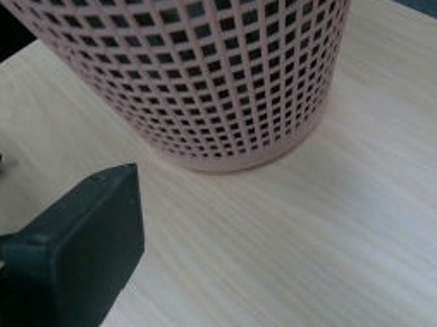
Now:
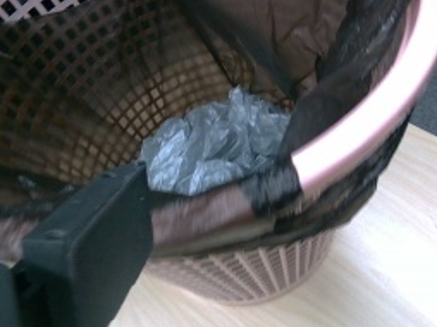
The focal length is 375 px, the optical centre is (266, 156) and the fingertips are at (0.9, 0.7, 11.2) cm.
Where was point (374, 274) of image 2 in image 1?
[366, 146]
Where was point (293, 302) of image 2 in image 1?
[278, 172]
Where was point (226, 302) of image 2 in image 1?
[203, 168]
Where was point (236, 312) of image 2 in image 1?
[213, 181]
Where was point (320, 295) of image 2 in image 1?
[308, 166]
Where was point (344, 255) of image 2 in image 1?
[334, 128]
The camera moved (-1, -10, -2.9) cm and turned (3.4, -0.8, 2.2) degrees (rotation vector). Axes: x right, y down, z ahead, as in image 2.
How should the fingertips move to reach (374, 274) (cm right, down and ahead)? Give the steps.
Same point in image 1: (366, 146)
Lens distortion: small
Without the rotation = (366, 146) rotated by (-3.4, 0.8, -2.2) degrees = (372, 164)
Disparity in y = 164 - 274 = -110 px
Pixels from centre = 164 - 156 = 8 px
Depth = (focal length × move down - pixels from centre × move ahead) / disparity = (375 × (-10) - 8 × (-2.9)) / (-110) = (-3750 - (-23.2)) / (-110) = -3726.8 / (-110) = 33.9 cm
Right of the camera = (x - centre x) × depth / focal length = (374 - 266) × 33.9 / 375 = 9.8 cm
Down from the camera = (y - centre y) × depth / focal length = (274 - 156) × 33.9 / 375 = 10.7 cm
Offset = (right, down, depth) - fingertips = (9.8, 10.7, 33.9) - (0.9, 0.7, 11.2) = (8.9, 10.0, 22.7) cm
Between the fingers? no
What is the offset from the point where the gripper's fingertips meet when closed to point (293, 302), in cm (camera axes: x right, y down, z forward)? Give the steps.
Same point in image 1: (278, 172)
Lens distortion: small
Without the rotation = (278, 172) rotated by (-3.4, 0.8, -2.2) degrees = (284, 194)
Disparity in y = 194 - 302 = -108 px
Pixels from centre = 194 - 156 = 38 px
Depth = (focal length × move down - pixels from centre × move ahead) / disparity = (375 × (-10) - 38 × (-2.9)) / (-108) = (-3750 - (-110.2)) / (-108) = -3639.8 / (-108) = 33.7 cm
Right of the camera = (x - centre x) × depth / focal length = (293 - 266) × 33.7 / 375 = 2.4 cm
Down from the camera = (y - centre y) × depth / focal length = (302 - 156) × 33.7 / 375 = 13.1 cm
Offset = (right, down, depth) - fingertips = (2.4, 13.1, 33.7) - (0.9, 0.7, 11.2) = (1.5, 12.4, 22.5) cm
Between the fingers? no
